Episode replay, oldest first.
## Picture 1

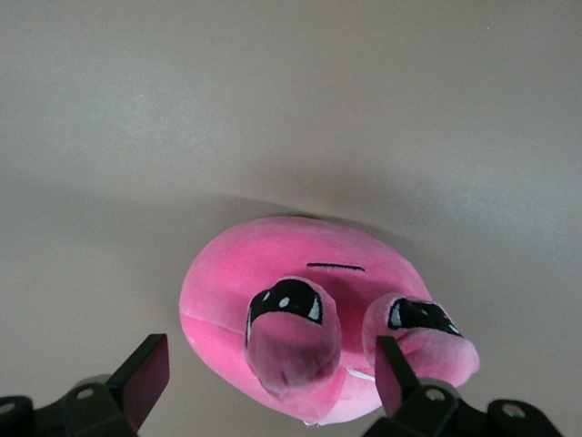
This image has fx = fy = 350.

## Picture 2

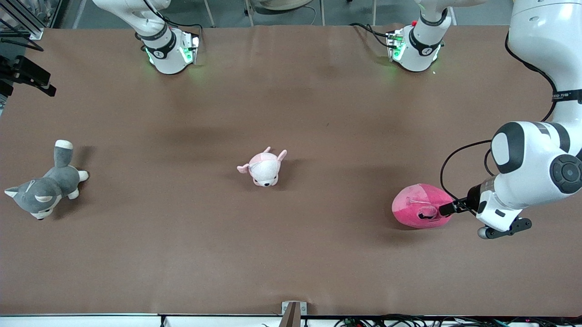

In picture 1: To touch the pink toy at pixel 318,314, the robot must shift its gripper 2cm right, 2cm up and 0cm back.
